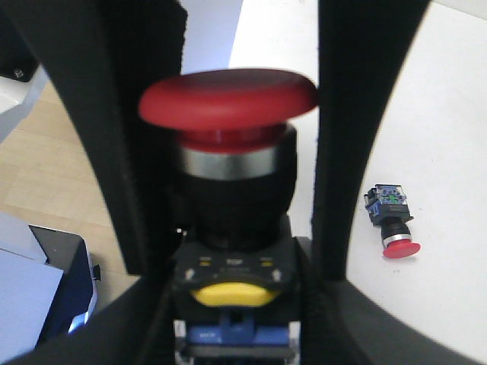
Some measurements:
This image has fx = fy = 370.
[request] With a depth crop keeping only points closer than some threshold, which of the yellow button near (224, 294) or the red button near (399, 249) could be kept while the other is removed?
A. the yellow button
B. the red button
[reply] A
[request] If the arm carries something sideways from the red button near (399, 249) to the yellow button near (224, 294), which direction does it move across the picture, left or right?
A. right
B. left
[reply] B
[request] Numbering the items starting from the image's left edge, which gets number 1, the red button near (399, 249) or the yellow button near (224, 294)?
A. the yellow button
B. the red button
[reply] A
